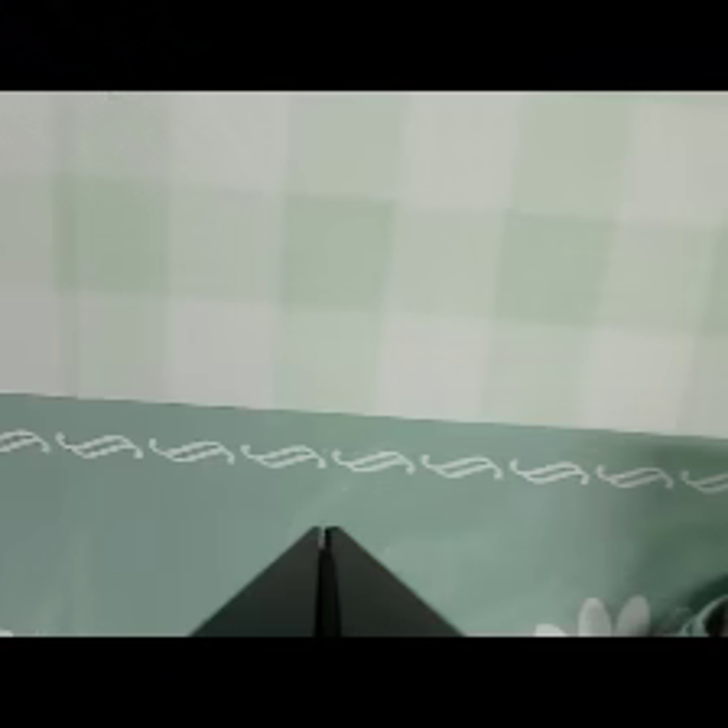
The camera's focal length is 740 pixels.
Tell me the distance from the viewpoint to point <615, 606>. Give it in millimeters.
=> 343 millimeters
Between point <489, 589> and point <589, 199>, which is at greater depth?
=> point <489, 589>
camera to point <128, 118> distance pls
Give it in millimeters.
=> 266 millimeters
Work out how far point <264, 521> is from the camera's viewpoint. Give it in millimeters.
=> 321 millimeters
How far into the scene is point <50, 118>, counting from the camera in millimeters?
=> 265 millimeters
Is point <628, 154> less than 100 millimeters away from where the picture was taken? Answer yes or no.
=> no
Distance between point <50, 118> and point <489, 589> please
Give it in millimeters.
=> 263 millimeters
